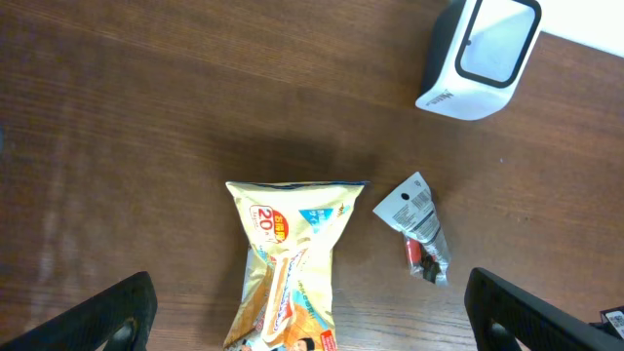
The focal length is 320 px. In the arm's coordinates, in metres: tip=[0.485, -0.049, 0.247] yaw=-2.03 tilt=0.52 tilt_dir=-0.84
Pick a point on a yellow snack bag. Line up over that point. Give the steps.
Yellow snack bag: pixel (295, 214)
Going straight down, the gripper lands at: (267, 219)
Error right in the image: about 0.025 m
Error up in the image: about 0.003 m
Image right, in the arm's axes = (cos(yaw), sin(yaw)) = (cos(-2.03), sin(-2.03)) = (-0.443, -0.896)
Image up, in the arm's axes = (-sin(yaw), cos(yaw)) = (0.896, -0.443)
Move = error right * image right + error up * image up = 0.025 * (-0.443, -0.896) + 0.003 * (0.896, -0.443) = (-0.008, -0.024) m
New position = tip + move = (0.485, -0.049) + (-0.008, -0.024) = (0.477, -0.073) m
Distance to move = sqrt((-0.008)^2 + (-0.024)^2) = 0.025 m
Lined up already (within 0.02 m)? 0.025 >= 0.02, so no
